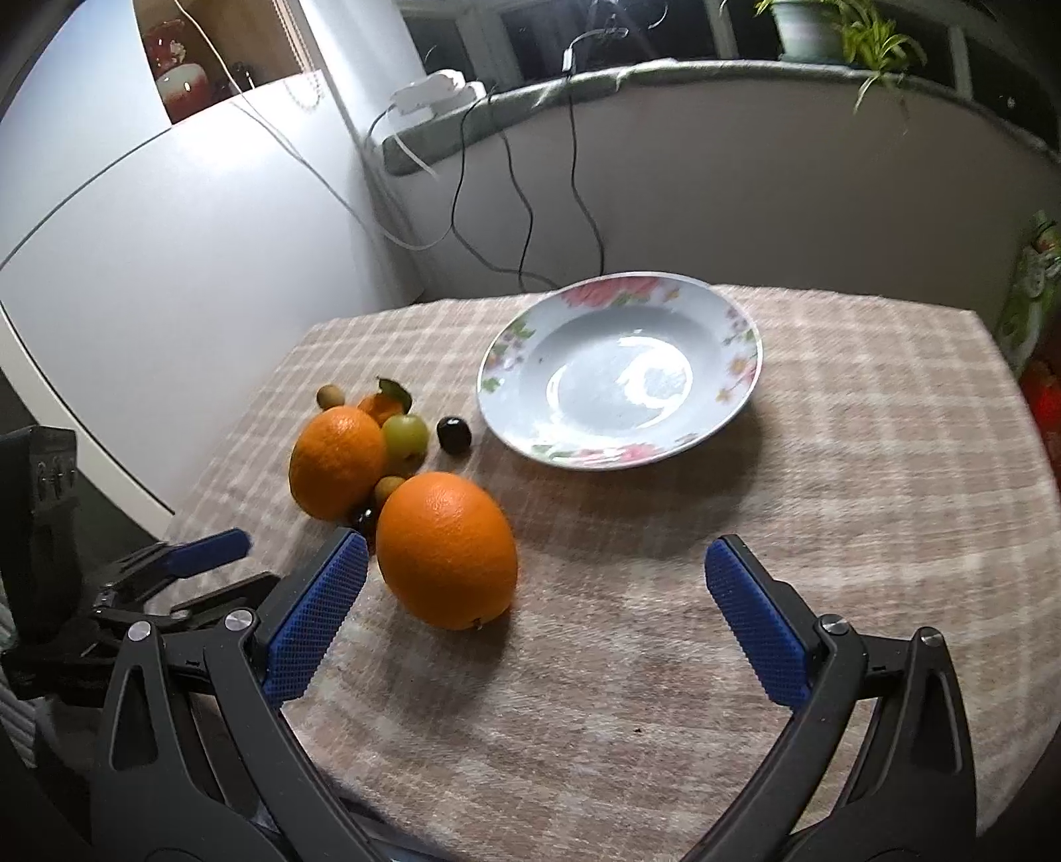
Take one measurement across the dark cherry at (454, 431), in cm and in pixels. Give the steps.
Physical size ≈ 2.7 cm
Opposite edges: (454, 416), (454, 457)
Size in the image = 457 − 416 = 41 px
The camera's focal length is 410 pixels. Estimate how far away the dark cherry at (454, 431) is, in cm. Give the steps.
Depth = focal length × physical size / size in the image = 410 × 2.7 / 41 = 27.0 cm
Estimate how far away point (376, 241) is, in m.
0.653
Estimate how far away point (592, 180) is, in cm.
51.9
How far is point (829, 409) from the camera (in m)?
0.201
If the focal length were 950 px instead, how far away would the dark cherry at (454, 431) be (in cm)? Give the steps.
Depth = focal length × physical size / size in the image = 950 × 2.7 / 41 = 62.6 cm
